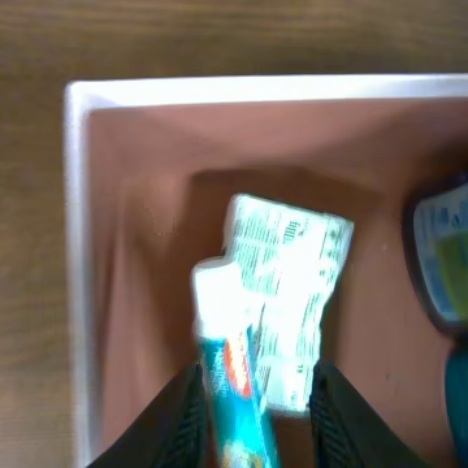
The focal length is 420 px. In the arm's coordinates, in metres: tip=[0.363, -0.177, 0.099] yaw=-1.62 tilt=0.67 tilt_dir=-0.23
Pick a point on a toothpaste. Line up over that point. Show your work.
Toothpaste: pixel (245, 442)
Going straight down, the gripper lands at: (242, 367)
Error right in the image ≈ 0.001 m
Error up in the image ≈ -0.022 m
Image right, in the arm's axes = (cos(yaw), sin(yaw)) = (cos(-1.62), sin(-1.62)) = (-0.049, -0.999)
Image up, in the arm's axes = (-sin(yaw), cos(yaw)) = (0.999, -0.049)
Move = error right × image right + error up × image up = 0.001 × (-0.049, -0.999) + (-0.022) × (0.999, -0.049) = (-0.022, 0.000) m
Goal = tip + move = (0.363, -0.177) + (-0.022, 0.000) = (0.341, -0.177) m
Distance to move = √((-0.022)² + 0.000²) = 0.022 m
Lined up to begin with (within 0.02 m)? 0.022 ≥ 0.02, so no
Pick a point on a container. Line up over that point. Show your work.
Container: pixel (326, 143)
Going straight down, the gripper lands at: (242, 367)
Error right in the image ≈ 0.038 m
Error up in the image ≈ 0.091 m
Image right, in the arm's axes = (cos(yaw), sin(yaw)) = (cos(-1.62), sin(-1.62)) = (-0.049, -0.999)
Image up, in the arm's axes = (-sin(yaw), cos(yaw)) = (0.999, -0.049)
Move = error right × image right + error up × image up = 0.038 × (-0.049, -0.999) + 0.091 × (0.999, -0.049) = (0.089, -0.042) m
Goal = tip + move = (0.363, -0.177) + (0.089, -0.042) = (0.452, -0.219) m
Distance to move = √(0.089² + (-0.042)²) = 0.098 m
Lined up to begin with (within 0.02 m)? 0.098 ≥ 0.02, so no
